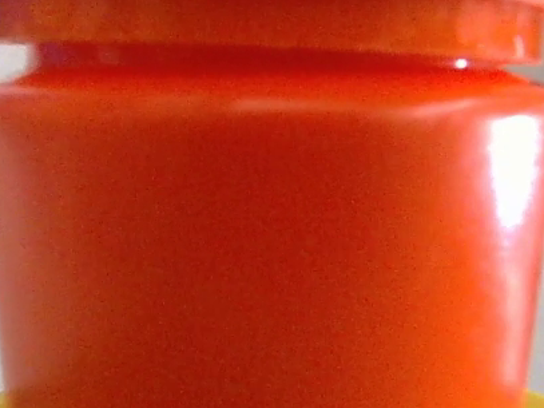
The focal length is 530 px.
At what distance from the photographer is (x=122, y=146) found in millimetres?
44

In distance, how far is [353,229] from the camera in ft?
0.150

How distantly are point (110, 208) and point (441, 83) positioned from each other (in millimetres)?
32

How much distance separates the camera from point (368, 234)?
0.151 ft

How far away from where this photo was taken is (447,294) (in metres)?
0.049

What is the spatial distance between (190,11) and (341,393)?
0.037 m

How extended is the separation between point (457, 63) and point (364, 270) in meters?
0.022

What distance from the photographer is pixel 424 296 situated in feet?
0.159

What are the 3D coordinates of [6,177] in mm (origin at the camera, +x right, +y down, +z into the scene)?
(-25, -3, 49)

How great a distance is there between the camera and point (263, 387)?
0.157 feet

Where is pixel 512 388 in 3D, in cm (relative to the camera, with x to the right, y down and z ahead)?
(2.6, 2.0, 5.8)

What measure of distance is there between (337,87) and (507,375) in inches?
1.42

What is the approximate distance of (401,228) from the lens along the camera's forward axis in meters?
0.046

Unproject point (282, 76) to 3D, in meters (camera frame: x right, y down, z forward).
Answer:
(0.001, -0.011, 0.046)

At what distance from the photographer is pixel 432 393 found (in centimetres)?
5.1

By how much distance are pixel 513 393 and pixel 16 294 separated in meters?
0.054

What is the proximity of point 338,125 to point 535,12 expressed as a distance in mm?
26

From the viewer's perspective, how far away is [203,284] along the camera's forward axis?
0.046m
